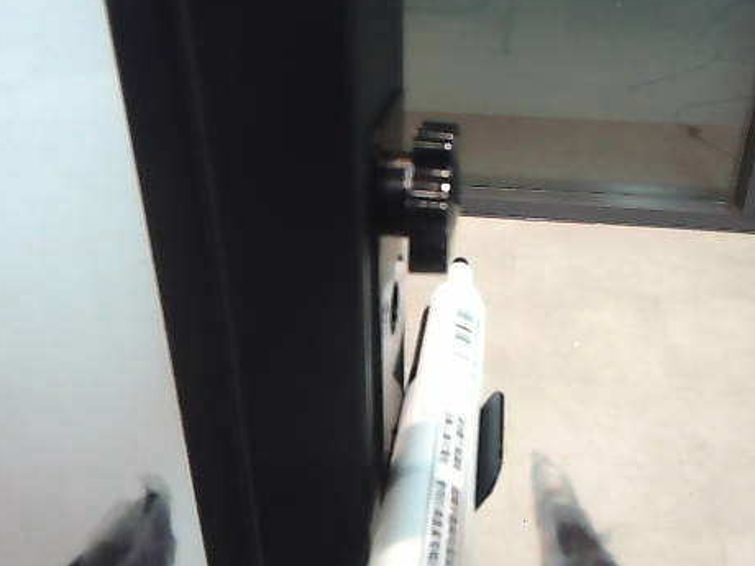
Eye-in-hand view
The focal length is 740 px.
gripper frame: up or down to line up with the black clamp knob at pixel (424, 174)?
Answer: up
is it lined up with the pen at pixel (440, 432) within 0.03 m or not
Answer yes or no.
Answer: yes
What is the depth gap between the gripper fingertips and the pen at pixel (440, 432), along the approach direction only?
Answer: around 2.5 cm
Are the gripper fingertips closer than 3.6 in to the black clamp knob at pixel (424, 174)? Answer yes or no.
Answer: yes
